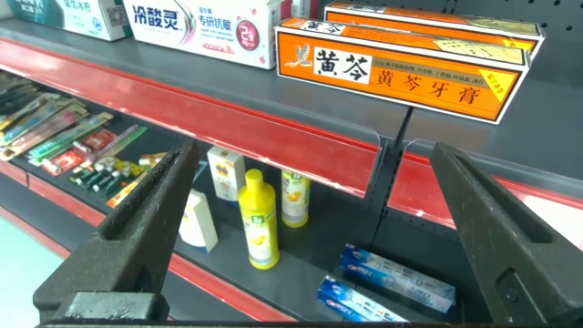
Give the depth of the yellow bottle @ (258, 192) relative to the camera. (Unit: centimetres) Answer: 46.2 centimetres
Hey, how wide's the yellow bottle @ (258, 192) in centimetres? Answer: 5.5 centimetres
